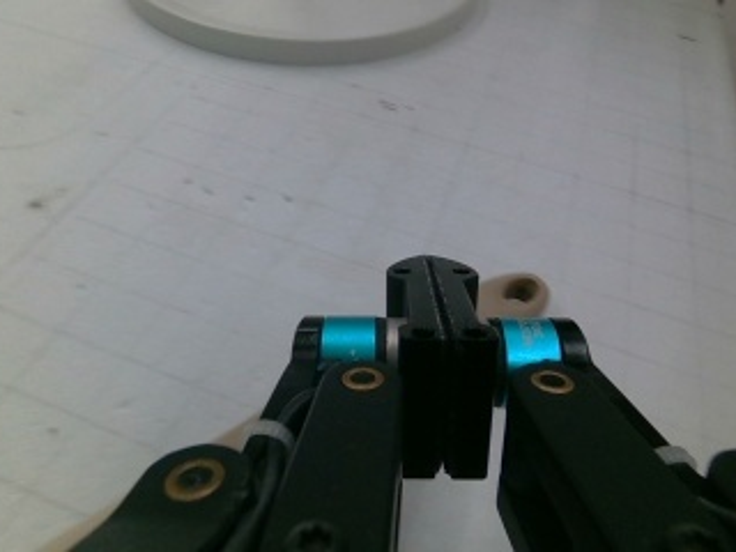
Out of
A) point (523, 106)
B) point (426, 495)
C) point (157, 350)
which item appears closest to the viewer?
point (426, 495)

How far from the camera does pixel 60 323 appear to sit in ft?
0.497

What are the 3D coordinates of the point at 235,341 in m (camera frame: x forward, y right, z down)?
(0.152, -0.040, 0.020)

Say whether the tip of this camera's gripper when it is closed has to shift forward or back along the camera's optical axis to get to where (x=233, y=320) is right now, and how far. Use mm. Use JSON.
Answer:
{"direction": "forward", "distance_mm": 43}

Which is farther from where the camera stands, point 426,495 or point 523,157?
point 523,157

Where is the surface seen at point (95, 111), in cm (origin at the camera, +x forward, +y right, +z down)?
(21.3, -11.5, -7.0)

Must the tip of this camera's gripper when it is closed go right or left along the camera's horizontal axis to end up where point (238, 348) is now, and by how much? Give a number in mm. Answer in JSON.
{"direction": "left", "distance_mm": 51}

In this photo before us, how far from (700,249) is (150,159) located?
0.710ft

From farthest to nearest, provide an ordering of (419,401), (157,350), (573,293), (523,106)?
1. (523,106)
2. (573,293)
3. (157,350)
4. (419,401)

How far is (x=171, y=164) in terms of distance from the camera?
0.645 feet

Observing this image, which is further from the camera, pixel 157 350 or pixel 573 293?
pixel 573 293

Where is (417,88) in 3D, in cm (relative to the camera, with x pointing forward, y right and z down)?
(23.9, 2.4, -9.0)

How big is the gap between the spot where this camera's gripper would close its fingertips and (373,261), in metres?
0.063

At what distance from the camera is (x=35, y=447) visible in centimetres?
13.0

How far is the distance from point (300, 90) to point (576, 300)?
15.2 cm

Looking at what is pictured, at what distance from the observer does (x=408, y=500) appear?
0.417ft

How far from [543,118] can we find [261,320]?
0.164 metres

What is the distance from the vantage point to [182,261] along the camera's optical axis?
169 millimetres

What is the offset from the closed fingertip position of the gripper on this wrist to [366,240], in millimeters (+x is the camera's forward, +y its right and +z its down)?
(66, -13, -20)

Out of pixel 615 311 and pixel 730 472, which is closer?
pixel 730 472

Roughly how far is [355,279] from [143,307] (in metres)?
0.067

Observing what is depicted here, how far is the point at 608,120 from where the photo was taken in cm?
23.5

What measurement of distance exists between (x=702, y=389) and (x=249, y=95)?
0.210 metres

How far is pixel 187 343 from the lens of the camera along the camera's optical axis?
150 mm

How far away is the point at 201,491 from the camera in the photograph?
54mm

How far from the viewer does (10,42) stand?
23.8 centimetres

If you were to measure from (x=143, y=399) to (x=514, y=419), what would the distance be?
0.110 m
